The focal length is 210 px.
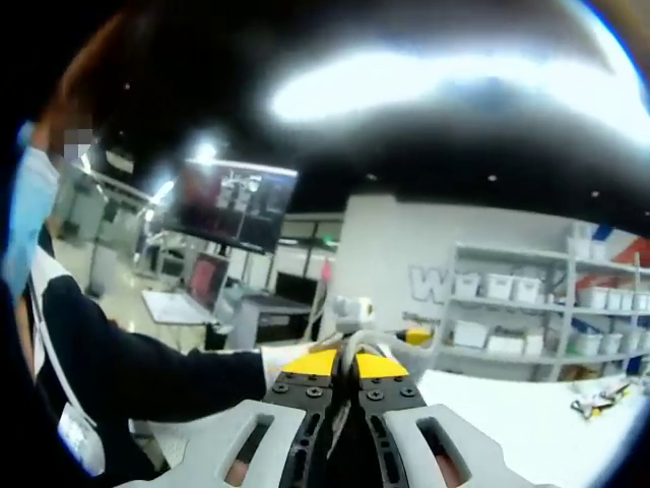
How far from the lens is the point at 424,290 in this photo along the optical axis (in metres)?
2.713

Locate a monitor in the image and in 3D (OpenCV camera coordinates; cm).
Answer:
[229, 203], at (-44.7, -20.1, 77.5)

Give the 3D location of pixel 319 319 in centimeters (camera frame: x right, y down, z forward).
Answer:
(-30.2, 97.9, 308.6)

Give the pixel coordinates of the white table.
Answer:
(528, 412)

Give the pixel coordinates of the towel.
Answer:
[352,340]

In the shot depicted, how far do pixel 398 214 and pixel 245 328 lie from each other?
261.9 centimetres

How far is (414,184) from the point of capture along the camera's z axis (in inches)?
114.14

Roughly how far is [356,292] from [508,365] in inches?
93.70

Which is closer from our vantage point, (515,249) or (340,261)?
(515,249)

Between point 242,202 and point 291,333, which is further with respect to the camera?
point 291,333

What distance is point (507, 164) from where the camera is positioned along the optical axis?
5.968 ft

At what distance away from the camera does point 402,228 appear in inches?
119.88

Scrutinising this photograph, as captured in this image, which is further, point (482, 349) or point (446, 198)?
point (446, 198)

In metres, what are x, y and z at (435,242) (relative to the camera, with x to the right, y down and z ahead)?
(1.319, -0.153, 2.790)

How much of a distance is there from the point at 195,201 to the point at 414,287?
2688 mm

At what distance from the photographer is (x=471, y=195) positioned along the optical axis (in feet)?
8.465

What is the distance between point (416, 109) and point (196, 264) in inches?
87.51

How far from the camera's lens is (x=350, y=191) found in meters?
3.481

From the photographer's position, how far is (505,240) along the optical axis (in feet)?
7.518

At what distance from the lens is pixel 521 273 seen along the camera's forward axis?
6.625ft
